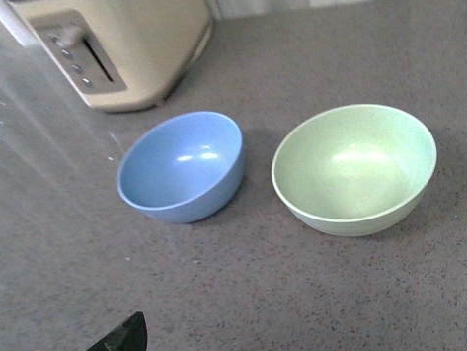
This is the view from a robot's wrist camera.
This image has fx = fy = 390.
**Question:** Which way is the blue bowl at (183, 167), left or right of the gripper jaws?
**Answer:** left

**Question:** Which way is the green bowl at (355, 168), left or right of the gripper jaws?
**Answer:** right

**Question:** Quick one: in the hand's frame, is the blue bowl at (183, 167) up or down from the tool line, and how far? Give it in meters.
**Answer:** down 0.084 metres

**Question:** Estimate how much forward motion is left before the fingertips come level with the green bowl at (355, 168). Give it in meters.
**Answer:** 0.279 metres

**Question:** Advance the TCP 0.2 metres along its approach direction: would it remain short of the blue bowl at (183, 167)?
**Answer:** yes

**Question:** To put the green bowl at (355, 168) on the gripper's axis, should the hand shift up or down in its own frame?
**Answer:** down

